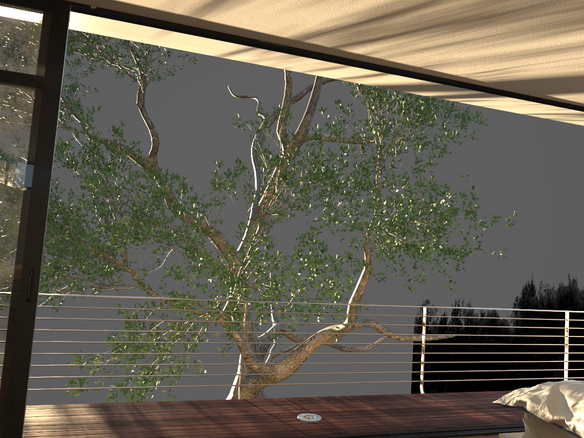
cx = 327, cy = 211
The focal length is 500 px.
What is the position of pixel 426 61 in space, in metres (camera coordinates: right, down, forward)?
(0.63, -0.95, 3.20)

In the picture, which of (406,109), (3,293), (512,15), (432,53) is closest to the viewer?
(512,15)

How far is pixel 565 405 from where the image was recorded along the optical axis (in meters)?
2.46

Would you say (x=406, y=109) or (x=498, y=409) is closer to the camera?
(x=498, y=409)

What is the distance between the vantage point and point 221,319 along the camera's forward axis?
9.81 meters

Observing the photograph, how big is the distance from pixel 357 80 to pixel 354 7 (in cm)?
172

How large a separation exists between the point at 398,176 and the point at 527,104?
3336mm

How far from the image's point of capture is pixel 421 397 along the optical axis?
14.3ft

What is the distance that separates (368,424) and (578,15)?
284 cm

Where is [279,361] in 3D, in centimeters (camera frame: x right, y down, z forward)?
(-106, 329, 1103)

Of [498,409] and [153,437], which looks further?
[498,409]

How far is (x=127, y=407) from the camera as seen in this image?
359cm

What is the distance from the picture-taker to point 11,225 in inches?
105

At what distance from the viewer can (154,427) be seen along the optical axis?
3230mm

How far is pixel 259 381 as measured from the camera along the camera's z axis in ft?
37.0

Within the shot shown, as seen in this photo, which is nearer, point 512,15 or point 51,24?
point 512,15

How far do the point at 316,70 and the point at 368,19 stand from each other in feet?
4.60

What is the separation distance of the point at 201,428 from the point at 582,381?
2298 millimetres

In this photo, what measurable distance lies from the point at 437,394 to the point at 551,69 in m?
2.90

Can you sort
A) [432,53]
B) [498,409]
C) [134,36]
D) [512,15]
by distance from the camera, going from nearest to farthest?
[512,15]
[432,53]
[134,36]
[498,409]

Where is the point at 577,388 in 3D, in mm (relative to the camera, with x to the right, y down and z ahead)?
(1248, 882, 2516)

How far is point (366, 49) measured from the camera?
308 centimetres

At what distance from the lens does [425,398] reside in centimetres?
432
